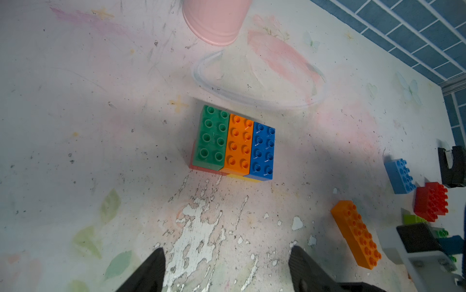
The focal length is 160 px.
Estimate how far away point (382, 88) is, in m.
0.416
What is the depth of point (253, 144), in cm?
19.9
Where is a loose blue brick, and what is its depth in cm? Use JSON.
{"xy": [399, 176], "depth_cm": 32.7}
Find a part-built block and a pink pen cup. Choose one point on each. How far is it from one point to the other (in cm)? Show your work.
Part-built block: pixel (237, 143), depth ≈ 19.2 cm
Pink pen cup: pixel (214, 22), depth ≈ 22.5 cm
Difference across the image ≈ 16.1 cm
Depth difference = 22.5 - 19.2 = 3.3 cm
Distance = √(difference across the image² + depth difference²) = √(16.1² + 3.3²) = 16.4 cm
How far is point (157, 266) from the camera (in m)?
0.081
